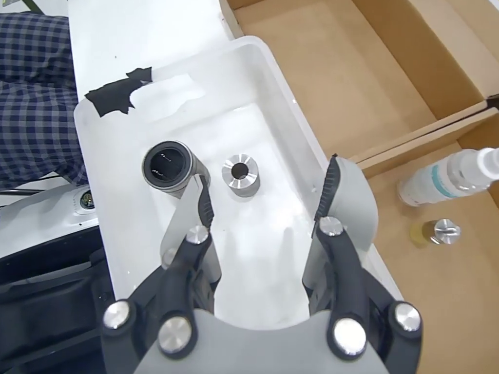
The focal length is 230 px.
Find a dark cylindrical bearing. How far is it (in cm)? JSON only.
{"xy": [169, 165], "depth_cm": 25.7}
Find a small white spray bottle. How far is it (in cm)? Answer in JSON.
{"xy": [470, 171], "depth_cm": 17.6}
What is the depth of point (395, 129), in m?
0.298
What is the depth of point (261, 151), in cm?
29.9
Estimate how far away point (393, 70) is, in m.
0.321
